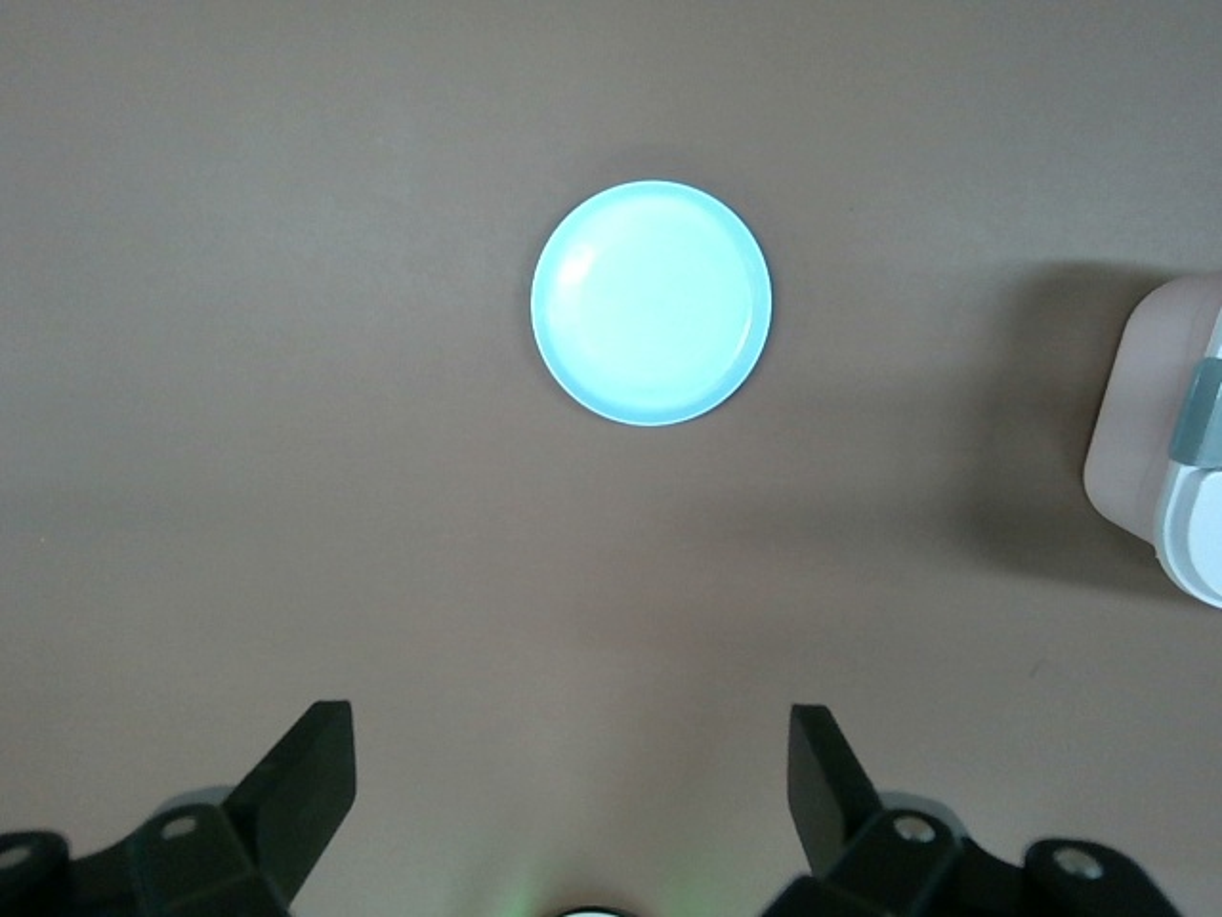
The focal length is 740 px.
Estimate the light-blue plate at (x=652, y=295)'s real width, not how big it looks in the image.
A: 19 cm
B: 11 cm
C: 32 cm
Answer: A
